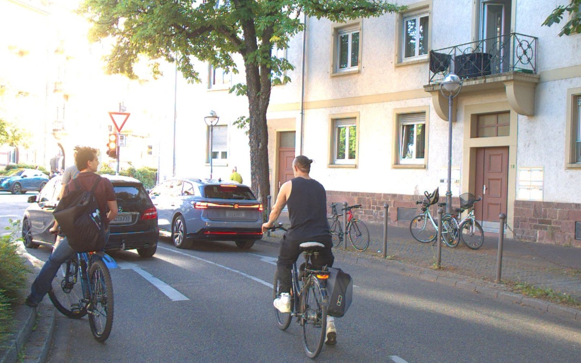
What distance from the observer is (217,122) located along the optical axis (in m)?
26.8

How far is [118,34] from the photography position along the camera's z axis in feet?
69.2

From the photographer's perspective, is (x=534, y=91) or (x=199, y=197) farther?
(x=534, y=91)

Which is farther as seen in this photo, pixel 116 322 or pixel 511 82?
pixel 511 82

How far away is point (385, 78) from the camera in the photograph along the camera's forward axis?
20796mm

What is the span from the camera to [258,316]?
7.39 meters

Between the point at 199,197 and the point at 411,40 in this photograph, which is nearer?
the point at 199,197

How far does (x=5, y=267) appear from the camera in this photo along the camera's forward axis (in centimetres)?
589

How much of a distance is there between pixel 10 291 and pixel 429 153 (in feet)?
49.3

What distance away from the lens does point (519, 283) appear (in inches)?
386

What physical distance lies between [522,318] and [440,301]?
1.20 metres

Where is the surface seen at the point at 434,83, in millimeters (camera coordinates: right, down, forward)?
(4270, -2785, 19148)

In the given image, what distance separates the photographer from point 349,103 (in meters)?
22.0

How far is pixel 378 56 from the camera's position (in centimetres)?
2106

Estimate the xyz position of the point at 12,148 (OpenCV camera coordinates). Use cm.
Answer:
(-2499, -285, 5775)

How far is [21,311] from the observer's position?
591 cm

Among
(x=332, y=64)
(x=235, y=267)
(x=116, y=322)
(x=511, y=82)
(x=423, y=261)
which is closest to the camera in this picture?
(x=116, y=322)

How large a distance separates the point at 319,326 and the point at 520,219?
11.9 metres

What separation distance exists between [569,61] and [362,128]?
7.64 m

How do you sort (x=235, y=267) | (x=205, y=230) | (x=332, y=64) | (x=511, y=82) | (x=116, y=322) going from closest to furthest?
(x=116, y=322) → (x=235, y=267) → (x=205, y=230) → (x=511, y=82) → (x=332, y=64)

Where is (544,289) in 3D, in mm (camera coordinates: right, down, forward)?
(3556, 1441, 9019)

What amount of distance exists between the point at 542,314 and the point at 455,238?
664cm

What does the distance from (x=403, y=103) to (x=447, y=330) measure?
45.9 ft
